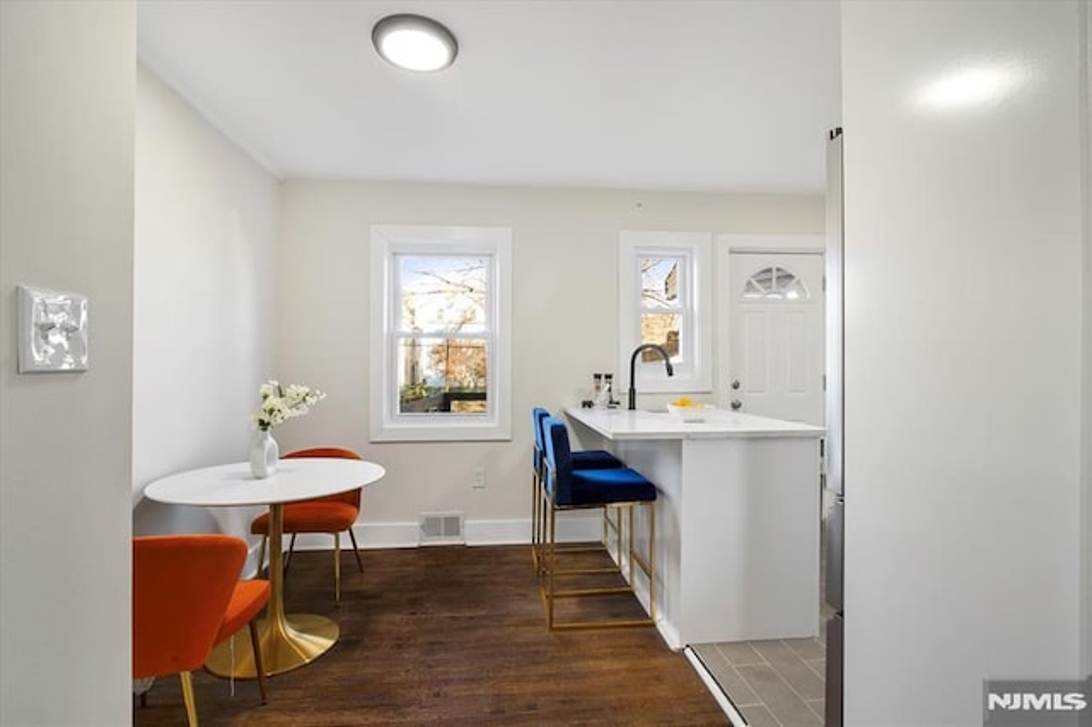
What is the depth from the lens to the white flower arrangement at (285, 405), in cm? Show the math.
Opposite edges: (259, 396), (326, 396)
Actual size across the view ≈ 29.8 cm
Size in pixels = 326 − 259 = 67 px
Focal length ≈ 500 px
Distance from the camera = focal length × actual size / size in pixels = 500 × 29.8 / 67 = 222.4 cm
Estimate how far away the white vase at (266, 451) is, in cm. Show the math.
Opposite edges: (265, 430), (263, 478)
Actual size across the view ≈ 21.2 cm
Size in pixels = √((265 − 263)² + (478 − 430)²) = 48 px
Distance from the camera = focal length × actual size / size in pixels = 500 × 21.2 / 48 = 220.8 cm
